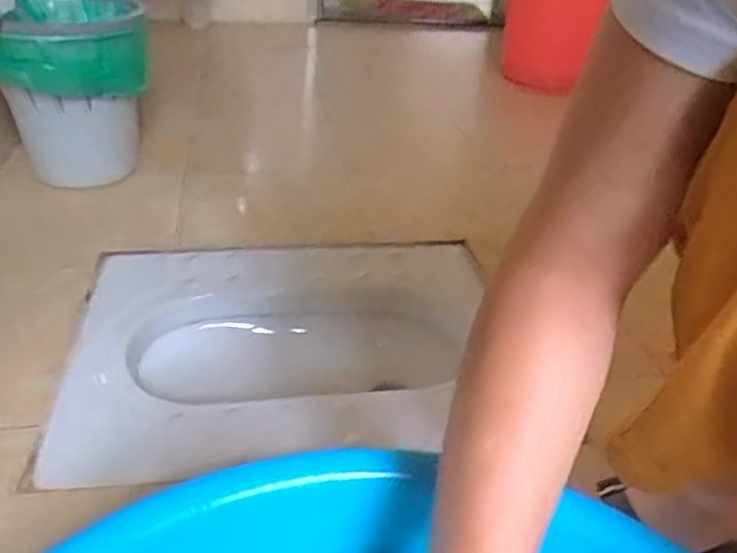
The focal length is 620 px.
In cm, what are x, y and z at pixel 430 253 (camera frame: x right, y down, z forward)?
(9.6, -3.5, 95.2)

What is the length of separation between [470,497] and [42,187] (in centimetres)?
92.3

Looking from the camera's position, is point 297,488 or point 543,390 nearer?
point 543,390

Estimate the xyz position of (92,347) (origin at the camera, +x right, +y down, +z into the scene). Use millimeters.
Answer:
(-339, 87, 763)

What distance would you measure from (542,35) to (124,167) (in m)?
1.08

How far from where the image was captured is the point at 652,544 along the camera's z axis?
372 mm

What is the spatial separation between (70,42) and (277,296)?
44.0 centimetres

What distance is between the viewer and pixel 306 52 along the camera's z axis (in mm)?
1911

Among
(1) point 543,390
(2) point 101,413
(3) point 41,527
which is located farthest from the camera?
(2) point 101,413

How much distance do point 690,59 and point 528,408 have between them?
0.17 metres

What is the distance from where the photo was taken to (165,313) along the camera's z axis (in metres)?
0.83

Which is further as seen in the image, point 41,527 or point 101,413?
point 101,413

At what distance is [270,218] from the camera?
50.93 inches

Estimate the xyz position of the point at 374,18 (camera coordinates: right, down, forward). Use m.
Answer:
(0.020, -0.864, 2.082)

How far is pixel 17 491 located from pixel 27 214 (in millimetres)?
499

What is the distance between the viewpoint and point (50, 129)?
1080 mm

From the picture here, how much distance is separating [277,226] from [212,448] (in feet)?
2.48

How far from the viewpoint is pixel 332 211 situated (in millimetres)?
1398

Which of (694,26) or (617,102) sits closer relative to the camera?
(694,26)

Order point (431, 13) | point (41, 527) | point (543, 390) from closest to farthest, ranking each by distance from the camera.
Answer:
1. point (543, 390)
2. point (41, 527)
3. point (431, 13)

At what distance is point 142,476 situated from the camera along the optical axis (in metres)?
0.59

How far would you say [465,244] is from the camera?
101.3cm

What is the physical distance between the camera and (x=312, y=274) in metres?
0.92
